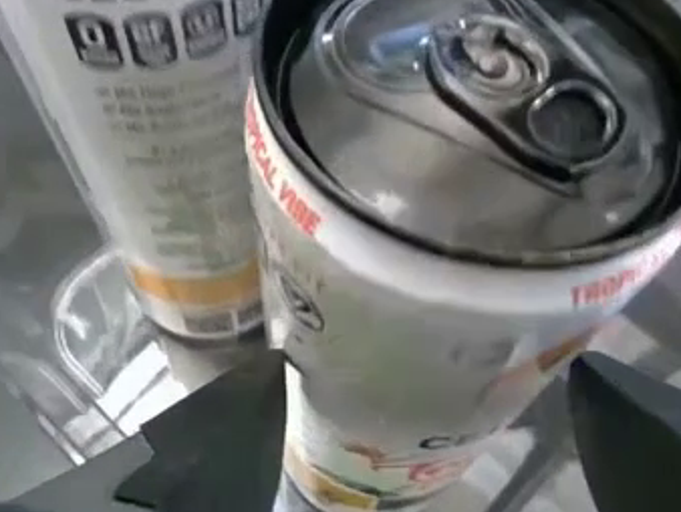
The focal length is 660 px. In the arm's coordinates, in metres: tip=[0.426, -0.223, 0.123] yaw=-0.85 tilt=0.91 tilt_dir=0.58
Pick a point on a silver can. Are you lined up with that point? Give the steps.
Silver can: pixel (482, 162)
Going straight down, the gripper lands at: (427, 381)
Offset right in the image: about -0.005 m (measured parallel to the ground, though from here the point appears right of the landing spot)
Offset up in the image: about 0.006 m
Image right, in the arm's axes = (cos(yaw), sin(yaw)) = (cos(-0.85), sin(-0.85)) = (0.660, -0.751)
Image up, in the arm's axes = (-sin(yaw), cos(yaw)) = (0.751, 0.660)
Move = offset right * image right + offset up * image up = -0.005 * (0.660, -0.751) + 0.006 * (0.751, 0.660) = (0.001, 0.008) m
New position = tip + move = (0.426, -0.223) + (0.001, 0.008) = (0.427, -0.215) m
Length of the move = sqrt(0.001^2 + 0.008^2) = 0.008 m
Lined up (within 0.02 m)? 0.008 < 0.02, so yes
